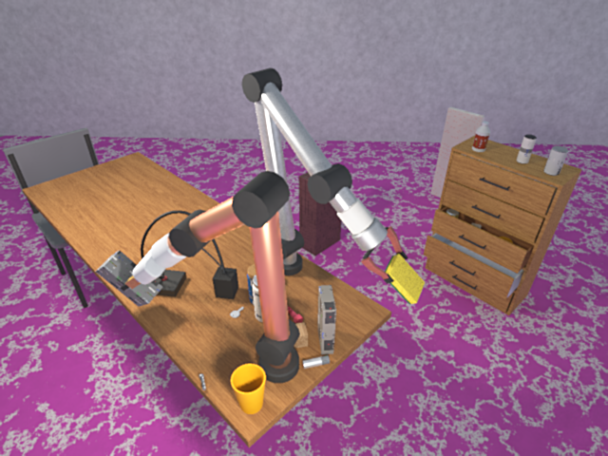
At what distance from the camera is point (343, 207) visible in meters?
1.00

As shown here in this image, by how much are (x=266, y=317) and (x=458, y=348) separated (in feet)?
5.03

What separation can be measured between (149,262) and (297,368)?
18.25 inches

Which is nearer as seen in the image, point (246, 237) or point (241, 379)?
point (241, 379)

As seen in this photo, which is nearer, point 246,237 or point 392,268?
point 392,268

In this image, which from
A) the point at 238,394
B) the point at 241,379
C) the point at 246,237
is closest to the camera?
the point at 238,394

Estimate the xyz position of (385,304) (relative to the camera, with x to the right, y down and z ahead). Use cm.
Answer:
(46.9, 44.1, 239.6)

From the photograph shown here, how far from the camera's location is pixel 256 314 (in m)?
1.23

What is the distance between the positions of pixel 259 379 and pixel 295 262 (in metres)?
0.48

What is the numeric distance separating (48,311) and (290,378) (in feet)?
6.28

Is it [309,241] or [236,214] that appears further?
[309,241]

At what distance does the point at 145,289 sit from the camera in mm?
1173

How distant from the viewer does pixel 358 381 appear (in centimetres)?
198.5

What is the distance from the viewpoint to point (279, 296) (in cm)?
92.4

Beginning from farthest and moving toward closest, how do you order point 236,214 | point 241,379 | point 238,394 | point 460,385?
point 460,385 → point 241,379 → point 238,394 → point 236,214

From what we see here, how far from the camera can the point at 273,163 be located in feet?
3.97

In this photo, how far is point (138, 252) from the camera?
149.9cm

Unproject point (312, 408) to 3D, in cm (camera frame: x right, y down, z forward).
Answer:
(3.6, 81.5, 187.0)

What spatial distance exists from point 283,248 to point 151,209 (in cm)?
71.2

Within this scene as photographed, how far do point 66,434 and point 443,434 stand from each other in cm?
160.8

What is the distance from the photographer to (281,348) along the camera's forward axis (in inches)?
39.03

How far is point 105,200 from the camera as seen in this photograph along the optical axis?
70.27 inches

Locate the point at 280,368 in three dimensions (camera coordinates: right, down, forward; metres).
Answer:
(-0.059, 0.357, 1.058)
